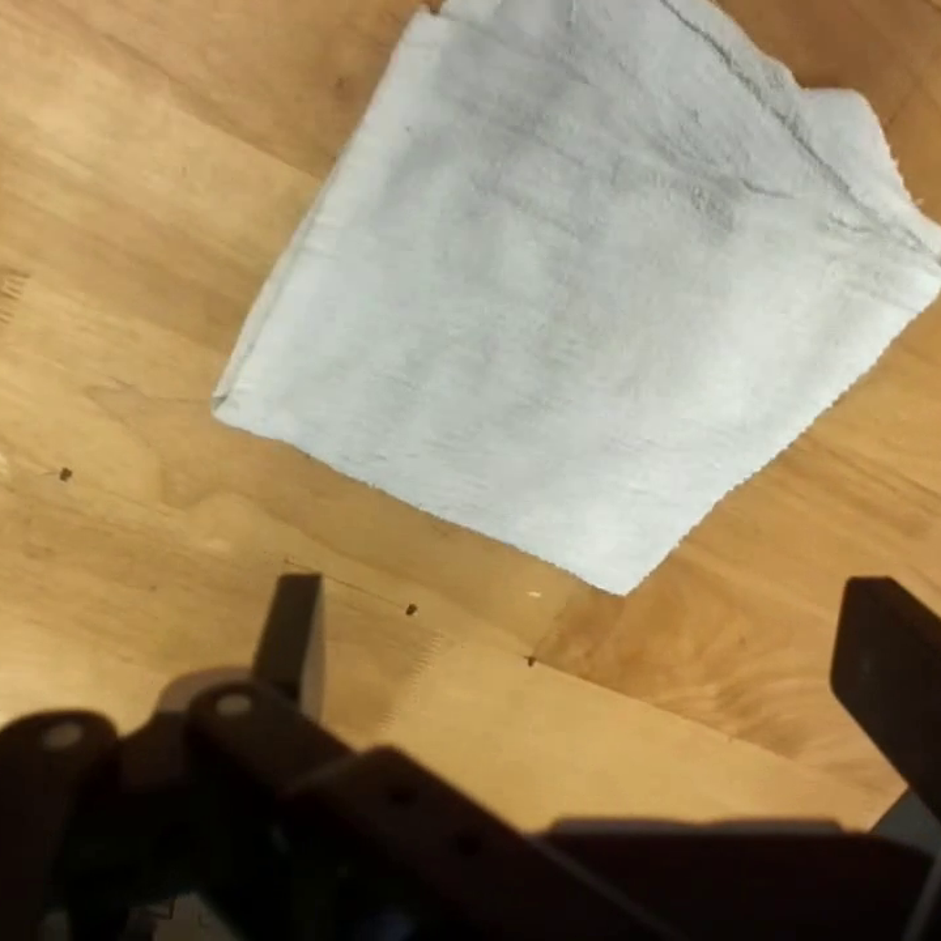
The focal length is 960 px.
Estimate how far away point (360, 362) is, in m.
0.38
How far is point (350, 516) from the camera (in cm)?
41.4
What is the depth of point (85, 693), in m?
0.44
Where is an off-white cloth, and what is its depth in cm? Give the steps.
Position in the image: (610, 263)
Endpoints: (346, 145), (823, 409)
Span in the image = sqrt((823 - 346)^2 + (409 - 145)^2) = 545 px
True span: about 22.3 cm
Distance = focal length * true span / span in the image = 960 * 22.3 / 545 = 39.3 cm
